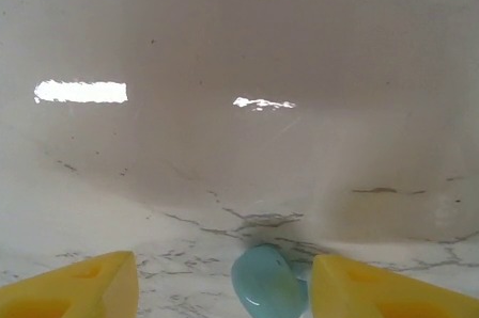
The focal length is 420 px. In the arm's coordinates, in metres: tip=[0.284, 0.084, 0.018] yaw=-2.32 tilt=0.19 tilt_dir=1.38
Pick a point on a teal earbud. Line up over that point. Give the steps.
Teal earbud: pixel (267, 287)
Going straight down, the gripper lands at: (232, 232)
Offset right in the picture ≈ 0.010 m
Offset up in the picture ≈ -0.008 m
Picture right, in the arm's axes = (cos(yaw), sin(yaw)) = (cos(-2.32), sin(-2.32)) = (-0.681, -0.732)
Picture up, in the arm's axes = (-sin(yaw), cos(yaw)) = (0.732, -0.681)
Move = offset right × picture right + offset up × picture up = 0.010 × (-0.681, -0.732) + (-0.008) × (0.732, -0.681) = (-0.013, -0.002) m
Target = tip + move = (0.284, 0.084) + (-0.013, -0.002) = (0.271, 0.082) m
Distance to move = √((-0.013)² + (-0.002)²) = 0.013 m
Lined up before moving (within 0.02 m)? 0.013 < 0.02, so yes
